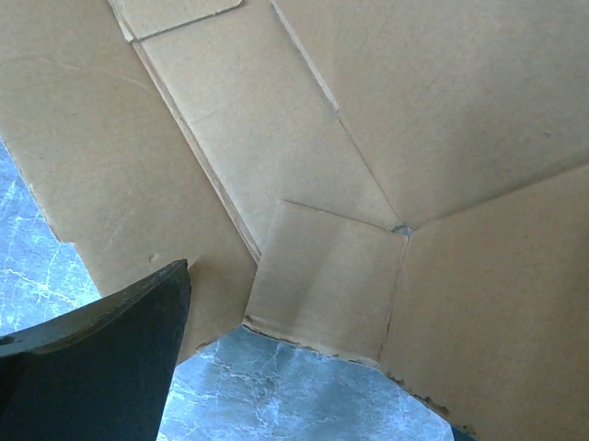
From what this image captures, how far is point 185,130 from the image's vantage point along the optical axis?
6.73 inches

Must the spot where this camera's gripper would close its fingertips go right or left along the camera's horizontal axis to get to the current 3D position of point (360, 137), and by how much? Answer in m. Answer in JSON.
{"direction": "right", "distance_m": 0.024}

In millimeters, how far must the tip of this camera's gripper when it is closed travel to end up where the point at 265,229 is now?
27

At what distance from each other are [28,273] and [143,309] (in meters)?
0.10

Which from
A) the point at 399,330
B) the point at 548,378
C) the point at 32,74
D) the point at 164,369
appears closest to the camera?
the point at 548,378

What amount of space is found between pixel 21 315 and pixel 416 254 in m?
0.17

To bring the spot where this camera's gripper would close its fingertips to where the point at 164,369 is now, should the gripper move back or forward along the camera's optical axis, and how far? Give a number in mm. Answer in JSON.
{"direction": "back", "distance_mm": 28}

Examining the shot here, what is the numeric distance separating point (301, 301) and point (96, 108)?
11.6 cm

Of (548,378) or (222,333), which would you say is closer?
(548,378)

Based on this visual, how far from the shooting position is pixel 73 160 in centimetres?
16.1

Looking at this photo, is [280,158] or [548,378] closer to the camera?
[548,378]

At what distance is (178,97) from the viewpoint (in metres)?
0.17

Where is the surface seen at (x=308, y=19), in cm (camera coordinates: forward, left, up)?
(17.0, -0.6, 8.6)

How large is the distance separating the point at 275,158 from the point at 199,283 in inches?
2.39

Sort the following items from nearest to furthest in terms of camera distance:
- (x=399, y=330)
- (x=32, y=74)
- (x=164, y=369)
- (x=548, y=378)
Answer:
(x=548, y=378)
(x=164, y=369)
(x=399, y=330)
(x=32, y=74)

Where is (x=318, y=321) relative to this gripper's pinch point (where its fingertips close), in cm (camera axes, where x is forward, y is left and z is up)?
(0.7, -0.6, -2.3)

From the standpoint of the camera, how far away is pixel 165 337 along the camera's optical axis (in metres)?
0.12

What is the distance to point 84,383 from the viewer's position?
0.260 ft

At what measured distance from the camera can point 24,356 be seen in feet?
0.21

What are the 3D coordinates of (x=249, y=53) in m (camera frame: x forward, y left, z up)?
(0.177, 0.020, 0.074)

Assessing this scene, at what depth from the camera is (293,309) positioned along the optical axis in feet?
0.52

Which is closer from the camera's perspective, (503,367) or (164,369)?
(503,367)

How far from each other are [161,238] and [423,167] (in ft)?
0.34

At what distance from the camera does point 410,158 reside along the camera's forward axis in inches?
5.71

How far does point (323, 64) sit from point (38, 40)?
4.73 inches

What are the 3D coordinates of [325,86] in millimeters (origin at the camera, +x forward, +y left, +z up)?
(172, -13, 58)

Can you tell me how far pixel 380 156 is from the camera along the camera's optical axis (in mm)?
160
